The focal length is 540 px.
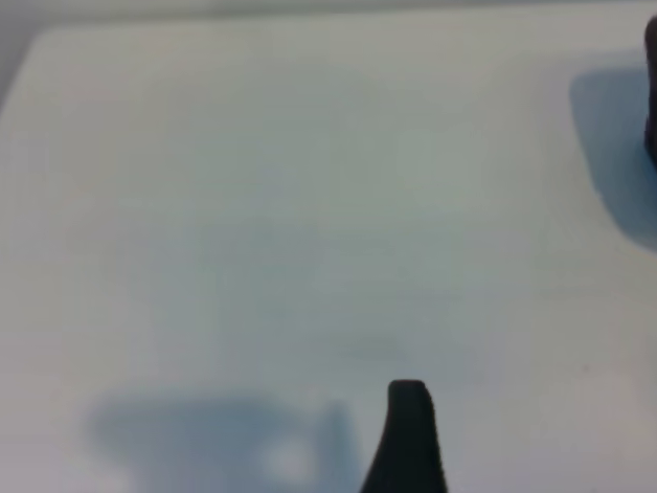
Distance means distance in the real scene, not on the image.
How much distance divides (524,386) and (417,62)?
33.3 centimetres

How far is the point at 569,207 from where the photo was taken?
420 millimetres

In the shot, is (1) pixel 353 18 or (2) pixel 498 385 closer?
(2) pixel 498 385

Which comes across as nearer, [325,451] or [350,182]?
[325,451]

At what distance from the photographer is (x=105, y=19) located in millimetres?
568

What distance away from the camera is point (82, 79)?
539 millimetres

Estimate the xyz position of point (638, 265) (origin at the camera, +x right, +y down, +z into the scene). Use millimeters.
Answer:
(218, 13, 380)

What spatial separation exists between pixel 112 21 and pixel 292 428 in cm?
46.8

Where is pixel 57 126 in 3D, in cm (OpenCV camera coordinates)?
(-24.8, -11.0, 50.0)

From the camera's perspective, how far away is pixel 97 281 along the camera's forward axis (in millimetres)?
409

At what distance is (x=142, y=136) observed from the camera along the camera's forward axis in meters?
0.488

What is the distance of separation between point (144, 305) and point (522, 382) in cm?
26.4

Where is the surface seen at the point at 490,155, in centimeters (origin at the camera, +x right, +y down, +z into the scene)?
(13.8, -7.8, 46.0)

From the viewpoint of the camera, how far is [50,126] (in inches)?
19.68

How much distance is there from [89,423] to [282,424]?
0.119 meters

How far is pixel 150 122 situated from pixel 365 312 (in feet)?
0.899

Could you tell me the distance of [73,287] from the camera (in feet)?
1.333

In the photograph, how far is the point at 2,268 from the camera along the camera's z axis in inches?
16.39

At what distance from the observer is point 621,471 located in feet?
0.981

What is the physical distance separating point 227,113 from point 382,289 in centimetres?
23.1

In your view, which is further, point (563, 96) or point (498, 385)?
point (563, 96)
